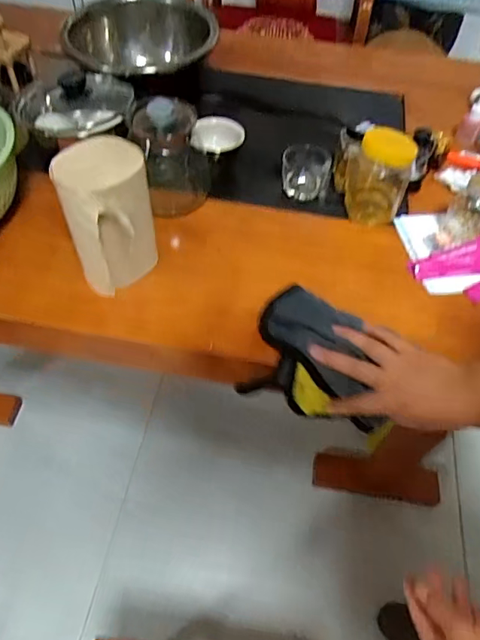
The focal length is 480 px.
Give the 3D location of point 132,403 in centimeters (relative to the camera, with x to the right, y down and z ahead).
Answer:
(-28.7, 22.3, 127.9)

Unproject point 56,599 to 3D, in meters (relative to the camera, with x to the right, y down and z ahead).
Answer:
(-0.397, 0.605, 1.042)

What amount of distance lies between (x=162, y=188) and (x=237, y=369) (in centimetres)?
29.9

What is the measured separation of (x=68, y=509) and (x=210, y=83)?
989 millimetres

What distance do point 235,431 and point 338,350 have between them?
0.816 m

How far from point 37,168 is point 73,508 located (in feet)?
2.680

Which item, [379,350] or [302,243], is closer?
[379,350]

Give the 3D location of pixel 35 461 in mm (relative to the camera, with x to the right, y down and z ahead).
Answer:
(-505, 350, 1189)

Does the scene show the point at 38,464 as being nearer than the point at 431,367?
No

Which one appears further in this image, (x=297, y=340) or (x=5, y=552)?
(x=5, y=552)

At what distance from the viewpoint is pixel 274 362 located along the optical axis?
1.800ft

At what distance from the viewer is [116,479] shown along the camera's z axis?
119.8 cm

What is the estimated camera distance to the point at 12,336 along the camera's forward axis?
608mm

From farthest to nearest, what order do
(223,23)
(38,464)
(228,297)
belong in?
(223,23) → (38,464) → (228,297)

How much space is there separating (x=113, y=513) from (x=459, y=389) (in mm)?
949

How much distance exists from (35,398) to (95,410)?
0.155m

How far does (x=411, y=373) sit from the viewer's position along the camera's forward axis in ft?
1.616

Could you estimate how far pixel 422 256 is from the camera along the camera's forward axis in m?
0.644

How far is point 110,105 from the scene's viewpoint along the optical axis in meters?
0.701

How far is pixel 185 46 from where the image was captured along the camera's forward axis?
88.3cm

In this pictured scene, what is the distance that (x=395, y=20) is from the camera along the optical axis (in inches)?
65.09

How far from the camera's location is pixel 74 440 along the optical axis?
4.042 feet

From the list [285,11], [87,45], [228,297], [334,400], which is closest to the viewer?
[334,400]
